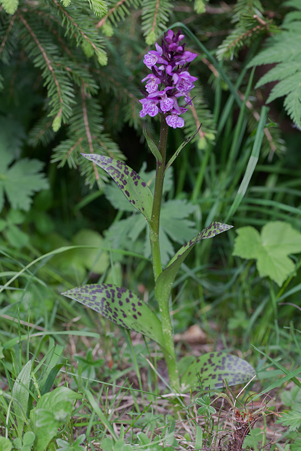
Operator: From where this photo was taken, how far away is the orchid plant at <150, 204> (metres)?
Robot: 0.339 m
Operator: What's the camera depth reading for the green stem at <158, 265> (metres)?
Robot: 0.345 m
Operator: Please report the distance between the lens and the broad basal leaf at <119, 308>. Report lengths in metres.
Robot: 0.348 m
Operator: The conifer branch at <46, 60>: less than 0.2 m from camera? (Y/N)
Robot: N
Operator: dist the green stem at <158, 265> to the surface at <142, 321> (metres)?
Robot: 0.043 m
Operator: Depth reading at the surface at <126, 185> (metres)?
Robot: 0.330 m
